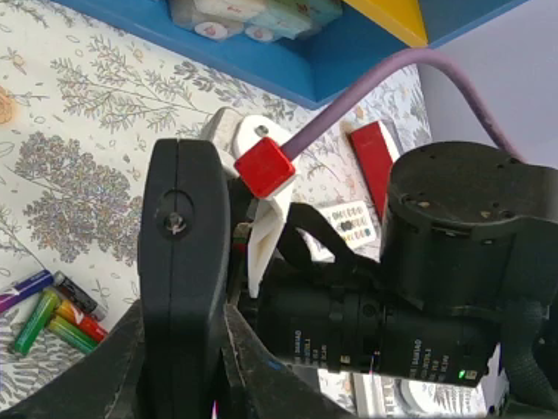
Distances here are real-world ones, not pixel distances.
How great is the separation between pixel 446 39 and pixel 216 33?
219mm

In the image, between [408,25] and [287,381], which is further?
[408,25]

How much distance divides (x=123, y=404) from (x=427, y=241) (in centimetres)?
18.4

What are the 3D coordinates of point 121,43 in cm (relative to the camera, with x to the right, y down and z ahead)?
(-12.7, -13.4, 46.2)

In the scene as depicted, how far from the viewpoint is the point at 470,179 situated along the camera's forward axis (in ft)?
0.81

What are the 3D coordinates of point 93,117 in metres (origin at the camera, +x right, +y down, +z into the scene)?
(-0.136, -0.068, 0.415)

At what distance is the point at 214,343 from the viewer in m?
0.09

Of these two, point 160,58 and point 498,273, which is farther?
point 160,58

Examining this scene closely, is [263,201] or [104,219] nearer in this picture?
[263,201]

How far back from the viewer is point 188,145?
92mm

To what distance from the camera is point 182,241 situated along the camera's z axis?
3.27 inches

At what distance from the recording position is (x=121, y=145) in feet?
1.41

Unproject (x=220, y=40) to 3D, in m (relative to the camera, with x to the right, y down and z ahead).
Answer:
(-0.055, -0.157, 0.546)

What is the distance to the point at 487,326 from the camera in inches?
10.80

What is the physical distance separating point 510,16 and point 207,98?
0.62m

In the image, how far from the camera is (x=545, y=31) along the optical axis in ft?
3.00

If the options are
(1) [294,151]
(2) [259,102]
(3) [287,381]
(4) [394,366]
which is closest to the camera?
(3) [287,381]

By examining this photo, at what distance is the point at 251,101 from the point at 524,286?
14.98 inches

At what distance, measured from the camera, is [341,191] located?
2.188 ft

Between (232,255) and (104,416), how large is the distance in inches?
8.08

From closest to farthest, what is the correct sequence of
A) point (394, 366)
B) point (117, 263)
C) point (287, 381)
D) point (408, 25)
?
point (287, 381), point (394, 366), point (117, 263), point (408, 25)

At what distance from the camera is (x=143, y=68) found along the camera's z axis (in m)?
0.47
